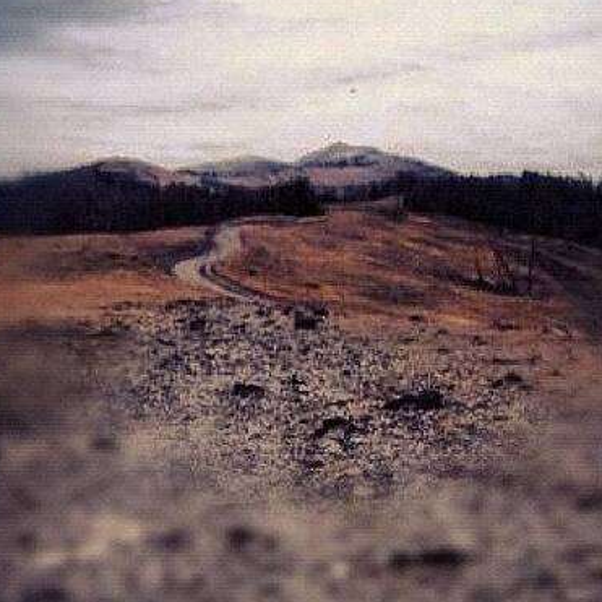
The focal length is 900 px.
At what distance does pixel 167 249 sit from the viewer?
9.54ft

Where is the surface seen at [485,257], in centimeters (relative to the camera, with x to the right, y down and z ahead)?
(57, -14, 275)

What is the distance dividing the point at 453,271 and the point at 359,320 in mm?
343

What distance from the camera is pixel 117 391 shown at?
11.2 ft

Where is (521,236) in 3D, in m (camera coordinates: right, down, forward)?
(0.67, -0.20, 2.69)

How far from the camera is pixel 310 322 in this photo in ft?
9.87

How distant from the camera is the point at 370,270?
279cm

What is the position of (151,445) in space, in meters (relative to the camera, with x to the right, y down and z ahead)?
(-0.61, 0.59, 3.70)

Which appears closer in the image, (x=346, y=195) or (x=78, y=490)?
(x=346, y=195)

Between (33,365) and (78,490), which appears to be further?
(78,490)

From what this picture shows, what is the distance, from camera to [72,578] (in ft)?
18.1

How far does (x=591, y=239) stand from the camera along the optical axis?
8.76ft

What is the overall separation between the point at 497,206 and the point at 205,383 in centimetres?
132

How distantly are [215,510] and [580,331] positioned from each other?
114 inches

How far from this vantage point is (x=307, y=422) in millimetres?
3258

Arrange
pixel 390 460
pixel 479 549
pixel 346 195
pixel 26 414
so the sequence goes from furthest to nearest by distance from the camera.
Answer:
pixel 479 549 > pixel 26 414 > pixel 390 460 > pixel 346 195

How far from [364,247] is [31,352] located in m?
1.32

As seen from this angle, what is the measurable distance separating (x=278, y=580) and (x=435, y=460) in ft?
7.75

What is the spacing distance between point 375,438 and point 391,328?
0.56 m

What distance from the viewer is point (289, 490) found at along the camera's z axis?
3589 millimetres

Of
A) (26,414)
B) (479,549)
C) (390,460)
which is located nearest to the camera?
(390,460)

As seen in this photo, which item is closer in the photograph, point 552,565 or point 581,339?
point 581,339
